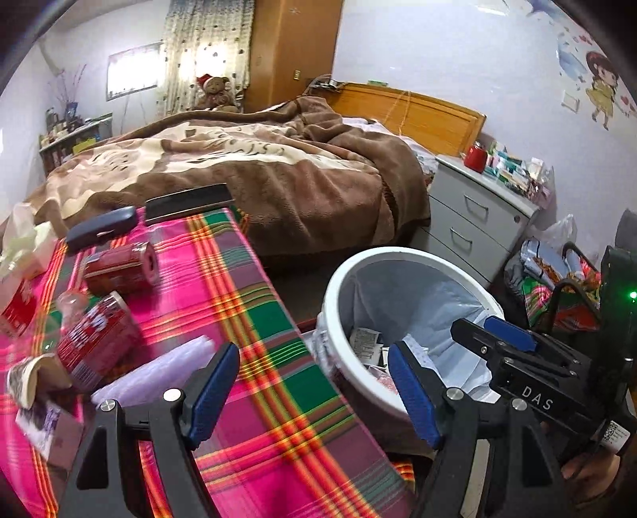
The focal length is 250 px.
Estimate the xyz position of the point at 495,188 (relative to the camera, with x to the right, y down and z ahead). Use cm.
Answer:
(56.2, -28.5, 57.3)

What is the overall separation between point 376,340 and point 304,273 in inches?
18.02

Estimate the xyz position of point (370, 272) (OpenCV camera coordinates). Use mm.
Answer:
(72, -10, 319)

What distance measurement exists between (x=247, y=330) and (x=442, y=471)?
19.4cm

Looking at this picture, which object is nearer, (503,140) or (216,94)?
(503,140)

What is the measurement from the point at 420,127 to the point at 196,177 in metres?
1.140

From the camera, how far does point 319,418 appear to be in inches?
6.41

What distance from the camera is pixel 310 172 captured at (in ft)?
2.130

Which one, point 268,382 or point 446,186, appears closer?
point 268,382

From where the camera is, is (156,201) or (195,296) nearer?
(195,296)

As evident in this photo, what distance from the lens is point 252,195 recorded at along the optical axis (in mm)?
577

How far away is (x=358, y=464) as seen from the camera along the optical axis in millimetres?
138

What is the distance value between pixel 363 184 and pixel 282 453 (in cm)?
73.3

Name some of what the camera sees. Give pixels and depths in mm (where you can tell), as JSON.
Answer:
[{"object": "dark case", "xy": [100, 231]}, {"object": "brown blanket", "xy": [259, 171], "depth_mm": 593}, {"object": "plaid-covered table", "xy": [255, 303], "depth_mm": 236}, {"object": "paper cup", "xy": [24, 379]}, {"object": "foam sleeve", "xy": [159, 371], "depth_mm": 139}, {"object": "bin", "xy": [331, 319], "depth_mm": 225}]

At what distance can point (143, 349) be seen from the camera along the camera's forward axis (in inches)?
6.93

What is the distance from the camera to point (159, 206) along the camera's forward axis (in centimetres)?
33.5

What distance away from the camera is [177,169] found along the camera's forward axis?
1.824 ft

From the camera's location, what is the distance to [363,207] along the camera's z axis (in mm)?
712
